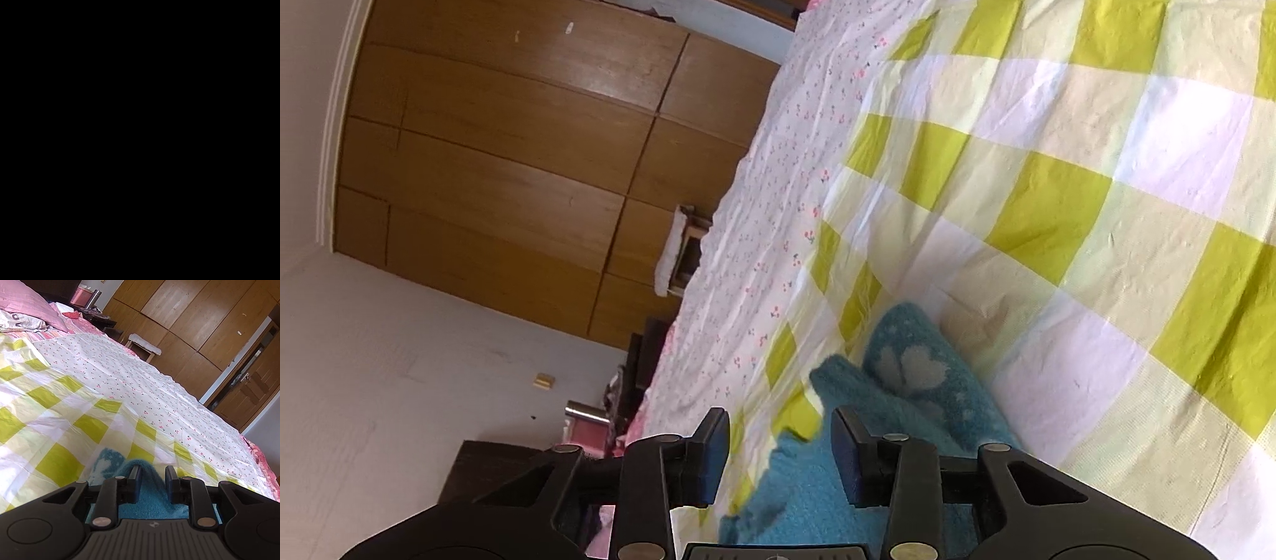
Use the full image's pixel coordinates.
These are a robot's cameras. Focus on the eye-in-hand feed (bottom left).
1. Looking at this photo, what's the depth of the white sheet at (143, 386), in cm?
68.9cm
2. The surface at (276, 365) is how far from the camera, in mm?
2131mm
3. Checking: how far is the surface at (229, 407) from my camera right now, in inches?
100.2in
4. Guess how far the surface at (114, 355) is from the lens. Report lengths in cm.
82.8cm
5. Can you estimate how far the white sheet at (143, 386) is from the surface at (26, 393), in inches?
18.7in
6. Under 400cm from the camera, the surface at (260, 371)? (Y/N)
Y
